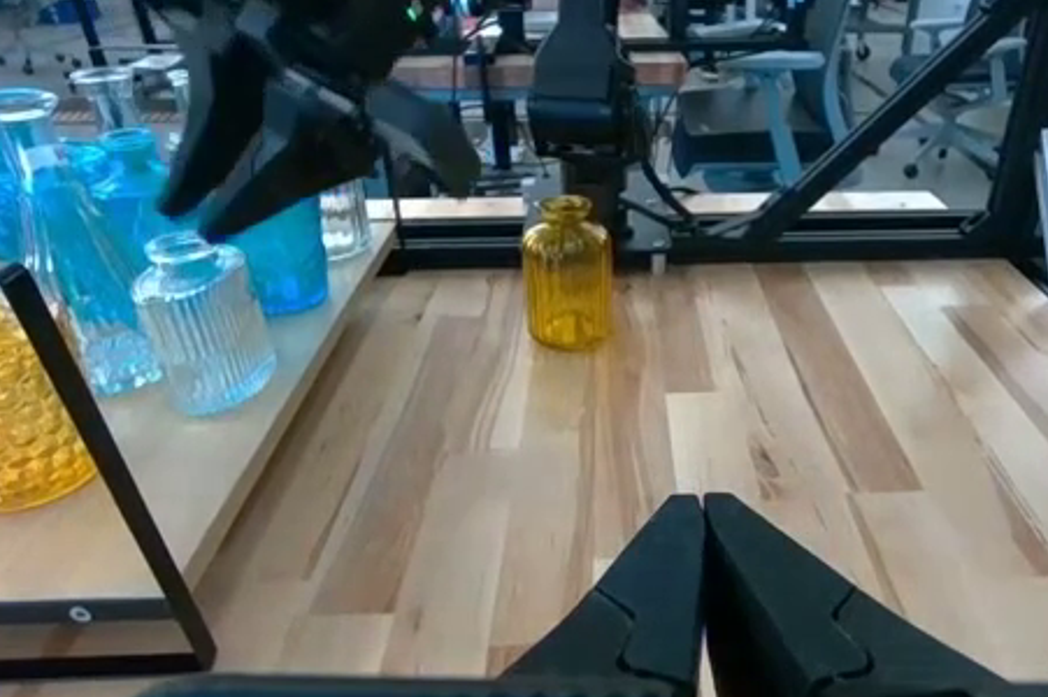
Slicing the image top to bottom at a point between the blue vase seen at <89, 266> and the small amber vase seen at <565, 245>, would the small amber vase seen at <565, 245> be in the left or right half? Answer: right
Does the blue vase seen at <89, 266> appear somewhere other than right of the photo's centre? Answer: yes
